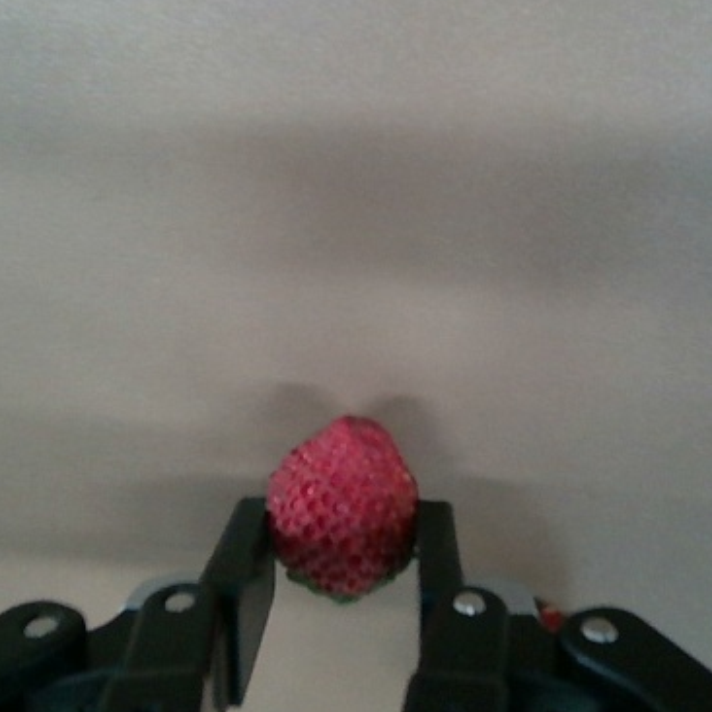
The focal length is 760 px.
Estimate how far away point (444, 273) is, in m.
0.15
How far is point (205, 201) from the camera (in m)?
0.15
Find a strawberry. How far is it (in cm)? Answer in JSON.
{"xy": [343, 493], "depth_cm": 14.4}
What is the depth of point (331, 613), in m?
0.18
